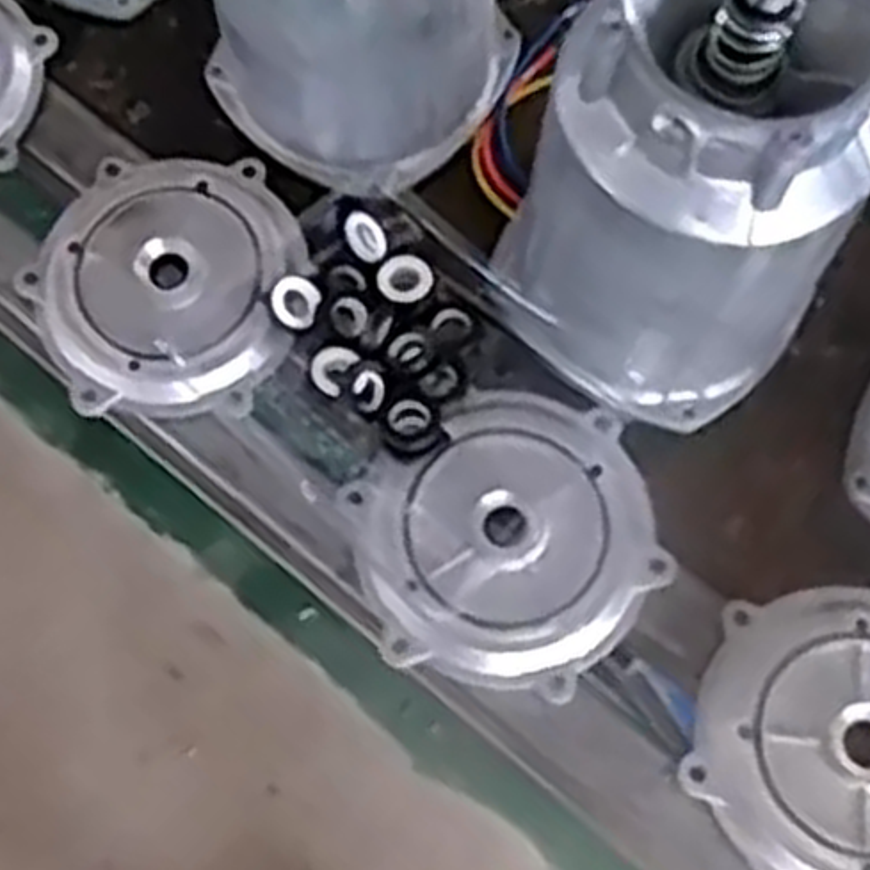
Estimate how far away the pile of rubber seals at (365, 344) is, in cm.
63.7
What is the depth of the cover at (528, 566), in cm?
60.0
